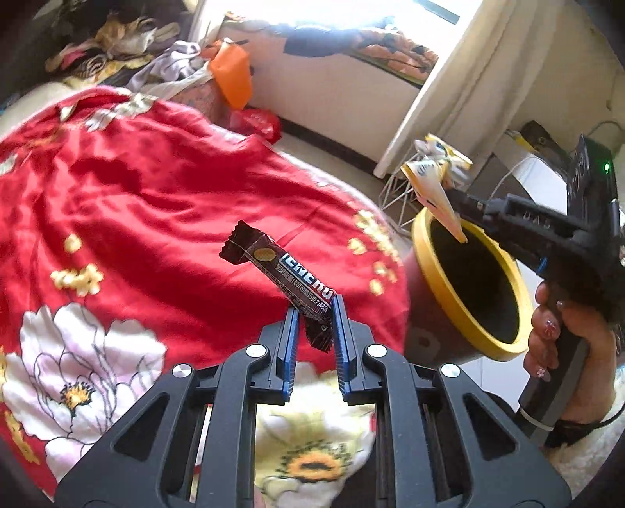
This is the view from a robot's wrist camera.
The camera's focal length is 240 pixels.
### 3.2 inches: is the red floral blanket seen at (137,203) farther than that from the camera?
yes

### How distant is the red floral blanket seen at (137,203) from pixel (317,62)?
Approximately 54.8 inches.

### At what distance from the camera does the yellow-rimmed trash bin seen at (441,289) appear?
It's about 8.8 inches away.

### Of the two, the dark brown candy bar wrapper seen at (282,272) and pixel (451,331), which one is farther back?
Pixel (451,331), I'd say.

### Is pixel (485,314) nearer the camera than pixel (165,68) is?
yes

